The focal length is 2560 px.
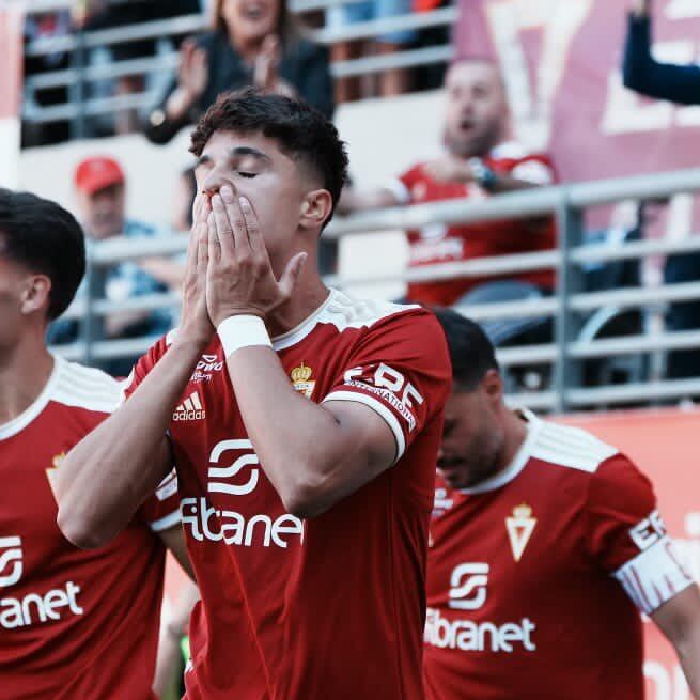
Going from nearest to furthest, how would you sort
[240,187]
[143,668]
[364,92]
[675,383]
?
[240,187]
[143,668]
[675,383]
[364,92]

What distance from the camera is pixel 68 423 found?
6.49 meters

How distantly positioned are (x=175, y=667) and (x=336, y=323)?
3.27 meters

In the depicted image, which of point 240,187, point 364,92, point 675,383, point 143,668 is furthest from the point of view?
point 364,92

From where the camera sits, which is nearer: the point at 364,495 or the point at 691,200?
the point at 364,495

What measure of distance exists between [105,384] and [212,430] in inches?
68.3

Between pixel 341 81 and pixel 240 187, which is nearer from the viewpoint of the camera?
pixel 240 187

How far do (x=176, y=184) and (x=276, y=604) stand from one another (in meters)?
7.74

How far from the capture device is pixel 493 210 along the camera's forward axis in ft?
33.2

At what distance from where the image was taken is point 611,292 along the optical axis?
9.93 meters

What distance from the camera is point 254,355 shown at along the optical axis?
4707 mm

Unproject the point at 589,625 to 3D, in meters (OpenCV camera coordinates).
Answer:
(0.62, 0.71, 6.61)

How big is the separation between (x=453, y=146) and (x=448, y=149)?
88mm

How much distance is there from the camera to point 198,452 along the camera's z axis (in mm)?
5002

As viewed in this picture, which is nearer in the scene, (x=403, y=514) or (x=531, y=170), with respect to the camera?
(x=403, y=514)

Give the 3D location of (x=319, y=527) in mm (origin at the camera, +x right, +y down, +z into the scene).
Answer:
(-59, 341, 4915)

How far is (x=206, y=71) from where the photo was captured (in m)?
11.2

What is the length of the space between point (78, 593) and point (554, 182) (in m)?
4.75

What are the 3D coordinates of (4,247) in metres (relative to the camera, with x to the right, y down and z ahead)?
(-0.88, -0.26, 6.55)

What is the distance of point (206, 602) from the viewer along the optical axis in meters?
5.02

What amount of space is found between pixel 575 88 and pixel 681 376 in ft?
4.68

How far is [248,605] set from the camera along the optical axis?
493 centimetres

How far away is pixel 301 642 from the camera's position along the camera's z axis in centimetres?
487
